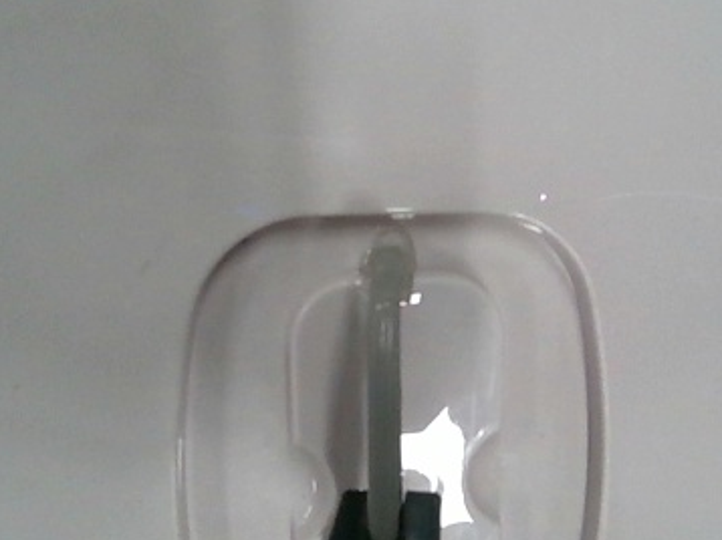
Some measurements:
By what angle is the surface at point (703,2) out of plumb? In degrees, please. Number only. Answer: 89
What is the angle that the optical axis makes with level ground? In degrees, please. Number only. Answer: 82
